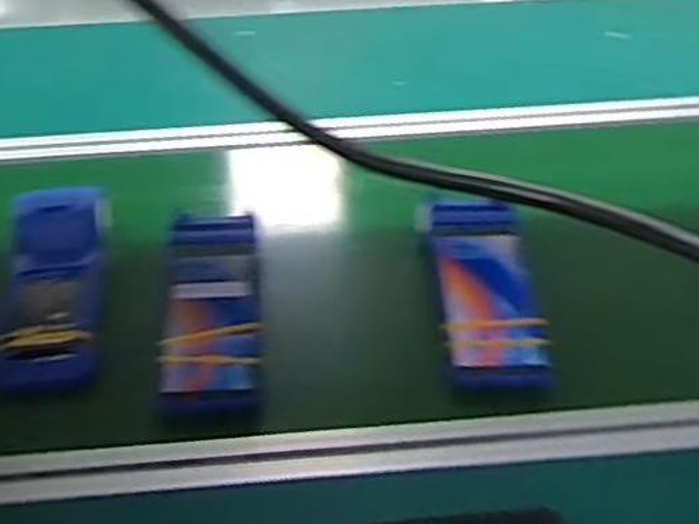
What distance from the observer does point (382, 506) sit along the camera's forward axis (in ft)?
2.019

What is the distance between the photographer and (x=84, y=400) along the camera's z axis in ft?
2.211

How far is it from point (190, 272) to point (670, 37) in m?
0.915

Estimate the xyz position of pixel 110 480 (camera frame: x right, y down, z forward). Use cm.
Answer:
(-17.5, 16.0, 62.9)

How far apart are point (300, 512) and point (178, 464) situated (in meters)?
0.099

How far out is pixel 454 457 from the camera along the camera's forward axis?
2.111 ft

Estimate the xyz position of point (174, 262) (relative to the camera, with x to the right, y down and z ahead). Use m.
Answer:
(-0.147, 0.000, 0.725)

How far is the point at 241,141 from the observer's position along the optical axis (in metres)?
1.039

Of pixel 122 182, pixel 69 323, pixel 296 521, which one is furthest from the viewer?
pixel 122 182

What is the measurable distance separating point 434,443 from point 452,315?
11.6 centimetres

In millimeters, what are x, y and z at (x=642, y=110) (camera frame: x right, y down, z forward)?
(335, -174, 1013)

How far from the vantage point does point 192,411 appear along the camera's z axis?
2.174ft

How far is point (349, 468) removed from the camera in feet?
2.103

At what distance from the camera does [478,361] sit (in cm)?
69.5

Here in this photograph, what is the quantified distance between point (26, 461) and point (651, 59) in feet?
3.558

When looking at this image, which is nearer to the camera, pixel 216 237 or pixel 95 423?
pixel 95 423

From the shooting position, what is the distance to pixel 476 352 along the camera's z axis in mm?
700

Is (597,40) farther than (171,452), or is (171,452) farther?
(597,40)

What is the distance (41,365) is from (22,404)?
3.4 cm

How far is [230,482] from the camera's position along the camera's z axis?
0.631m

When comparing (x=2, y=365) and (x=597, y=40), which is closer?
(x=2, y=365)

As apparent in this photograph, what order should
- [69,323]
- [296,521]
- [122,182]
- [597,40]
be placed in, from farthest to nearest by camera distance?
[597,40] → [122,182] → [69,323] → [296,521]

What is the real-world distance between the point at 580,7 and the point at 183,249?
0.864 m
